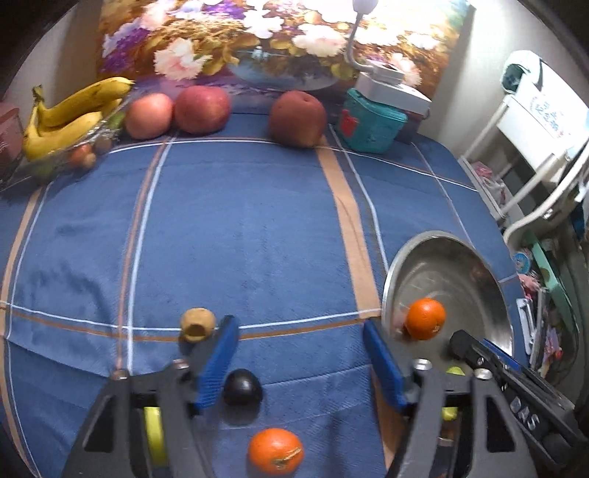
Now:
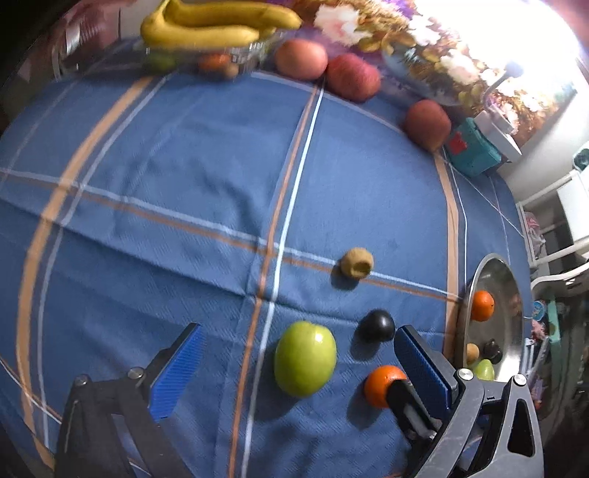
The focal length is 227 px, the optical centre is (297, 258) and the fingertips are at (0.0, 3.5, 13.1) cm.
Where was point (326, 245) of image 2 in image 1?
[168, 314]
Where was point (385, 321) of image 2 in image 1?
[247, 382]
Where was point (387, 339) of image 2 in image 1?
[259, 400]
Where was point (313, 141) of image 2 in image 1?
[156, 200]
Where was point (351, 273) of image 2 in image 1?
[189, 339]
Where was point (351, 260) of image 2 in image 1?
[183, 326]
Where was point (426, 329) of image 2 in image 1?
[331, 369]
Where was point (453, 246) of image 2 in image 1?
[357, 248]
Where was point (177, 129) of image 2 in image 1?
[55, 236]
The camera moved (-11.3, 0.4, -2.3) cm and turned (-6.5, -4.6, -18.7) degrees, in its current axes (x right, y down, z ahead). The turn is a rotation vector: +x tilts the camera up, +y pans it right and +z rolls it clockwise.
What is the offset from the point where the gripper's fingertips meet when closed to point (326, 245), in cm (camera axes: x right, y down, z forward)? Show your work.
In image 1: (168, 314)
Lens distortion: too large to triangulate
Depth by eye ≈ 18.0 cm
Right of the camera = (x − centre x) × depth ÷ focal length = (326 − 297) × 18.0 ÷ 227 = 2.3 cm
Down from the camera = (y − centre y) × depth ÷ focal length = (245 − 258) × 18.0 ÷ 227 = -1.0 cm
Offset = (right, down, depth) − fingertips = (2.3, -1.0, 18.0) − (0.0, 3.5, 13.1) = (2.3, -4.5, 4.9) cm
Between the fingers? no
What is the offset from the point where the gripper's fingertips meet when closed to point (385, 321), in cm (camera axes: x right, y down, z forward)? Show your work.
In image 1: (247, 382)
Lens distortion: too large to triangulate
Depth by eye ≈ 15.8 cm
Right of the camera ≈ 6.6 cm
Down from the camera ≈ 4.8 cm
Offset = (right, down, depth) − fingertips = (6.6, 4.8, 15.8) − (0.0, 3.5, 13.1) = (6.6, 1.3, 2.7) cm
Between the fingers? no
